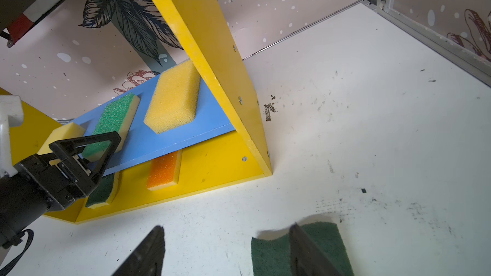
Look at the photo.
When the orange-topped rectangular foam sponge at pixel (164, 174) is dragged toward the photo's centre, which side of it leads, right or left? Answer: right
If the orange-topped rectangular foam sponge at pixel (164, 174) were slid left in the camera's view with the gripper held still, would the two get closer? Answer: no
